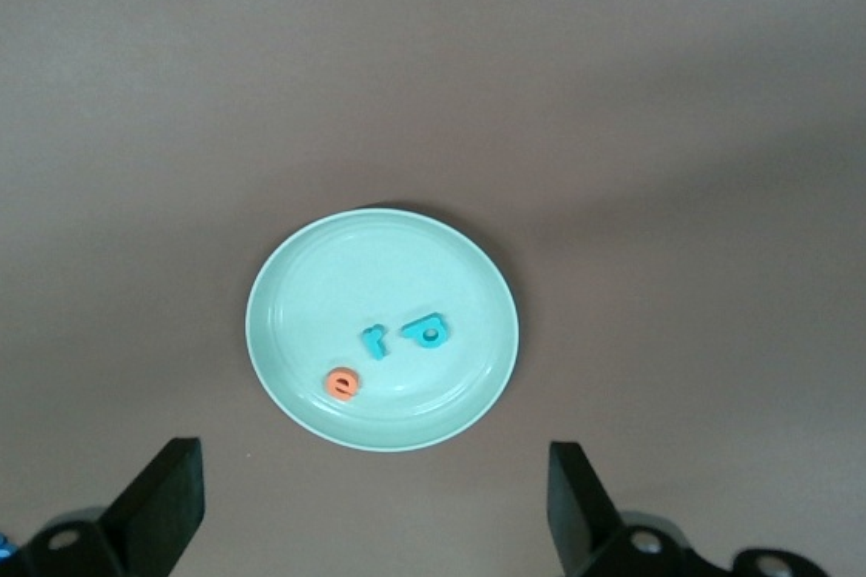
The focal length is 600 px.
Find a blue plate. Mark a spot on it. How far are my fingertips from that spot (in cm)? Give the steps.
Where the fingertips would meet: pixel (381, 455), depth ≈ 16.4 cm
Blue plate: pixel (377, 296), depth ≈ 44.5 cm
Forward = object depth - fingertip depth = 44.5 - 16.4 = 28.1 cm
Right of the fingertips ≈ -2.1 cm
Down from the fingertips ≈ -1.6 cm
Total distance = √(forward² + right² + down²) = √(28.1² + (-2.1)² + (-1.6)²) = 28.2 cm
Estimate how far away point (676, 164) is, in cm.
40.8
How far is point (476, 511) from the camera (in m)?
0.51
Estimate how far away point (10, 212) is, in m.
0.44
